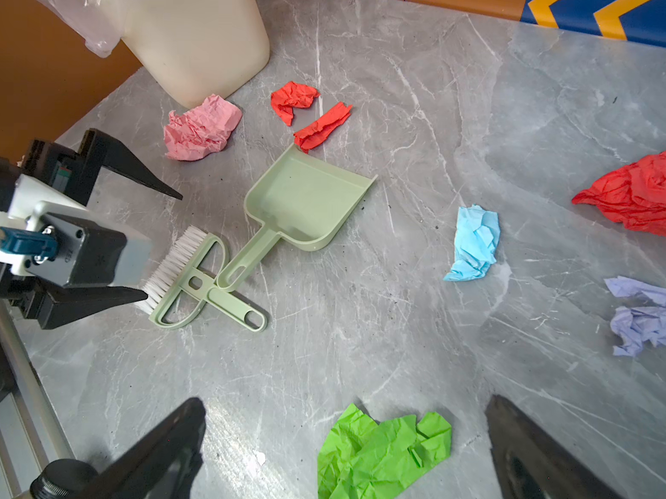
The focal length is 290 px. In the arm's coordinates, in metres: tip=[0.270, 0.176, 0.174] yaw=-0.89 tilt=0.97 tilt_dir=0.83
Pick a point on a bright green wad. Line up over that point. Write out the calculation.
Bright green wad: pixel (382, 456)
Going straight down, the gripper lands at: (383, 409)
Gap right in the picture: about -0.002 m
Gap up in the picture: about -0.029 m
Picture right, in the arm's axes = (cos(yaw), sin(yaw)) = (cos(-0.89), sin(-0.89)) = (0.629, -0.777)
Picture up, in the arm's axes = (-sin(yaw), cos(yaw)) = (0.777, 0.629)
Move = gap right * picture right + gap up * picture up = -0.002 * (0.629, -0.777) + (-0.029) * (0.777, 0.629) = (-0.024, -0.017) m
New position = tip + move = (0.270, 0.176) + (-0.024, -0.017) = (0.246, 0.159) m
Distance to move = sqrt((-0.024)^2 + (-0.017)^2) = 0.029 m
Lined up before moving (within 0.02 m)? 0.029 >= 0.02, so no
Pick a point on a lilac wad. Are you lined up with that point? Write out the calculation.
Lilac wad: pixel (648, 319)
Going straight down, the gripper lands at: (383, 409)
Gap right in the picture: about 0.202 m
Gap up in the picture: about 0.054 m
Picture right, in the arm's axes = (cos(yaw), sin(yaw)) = (cos(-0.89), sin(-0.89)) = (0.629, -0.777)
Picture up, in the arm's axes = (-sin(yaw), cos(yaw)) = (0.777, 0.629)
Move = gap right * picture right + gap up * picture up = 0.202 * (0.629, -0.777) + 0.054 * (0.777, 0.629) = (0.169, -0.123) m
New position = tip + move = (0.270, 0.176) + (0.169, -0.123) = (0.439, 0.053) m
Distance to move = sqrt(0.169^2 + (-0.123)^2) = 0.209 m
Lined up (within 0.02 m)? 0.209 >= 0.02, so no
